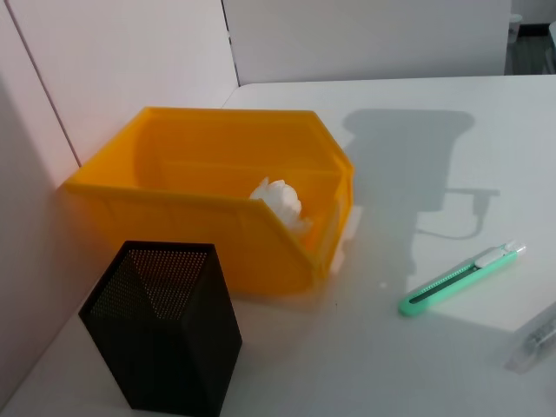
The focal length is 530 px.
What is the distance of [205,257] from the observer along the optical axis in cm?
37.4

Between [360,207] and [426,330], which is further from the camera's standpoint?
[360,207]

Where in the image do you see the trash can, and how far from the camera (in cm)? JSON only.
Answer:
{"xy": [173, 209], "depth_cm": 42.1}

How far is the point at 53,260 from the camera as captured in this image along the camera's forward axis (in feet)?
1.521

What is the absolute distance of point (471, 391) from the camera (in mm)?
371

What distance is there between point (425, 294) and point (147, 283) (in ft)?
0.734

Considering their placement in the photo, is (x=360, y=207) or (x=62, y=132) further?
(x=360, y=207)

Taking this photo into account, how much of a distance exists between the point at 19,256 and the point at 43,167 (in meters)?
0.076

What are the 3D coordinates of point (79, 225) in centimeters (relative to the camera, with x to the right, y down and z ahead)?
(-17.8, 1.4, 49.3)

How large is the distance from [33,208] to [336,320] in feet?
0.870

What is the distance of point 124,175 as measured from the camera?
19.85 inches

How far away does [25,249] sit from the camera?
433 millimetres

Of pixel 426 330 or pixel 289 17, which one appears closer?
pixel 426 330

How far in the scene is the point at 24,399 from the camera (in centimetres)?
42.4

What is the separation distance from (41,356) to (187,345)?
197mm

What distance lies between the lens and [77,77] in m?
0.481

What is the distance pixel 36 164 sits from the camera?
0.438 meters

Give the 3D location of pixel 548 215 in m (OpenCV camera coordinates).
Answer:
(0.256, 0.005, 0.496)
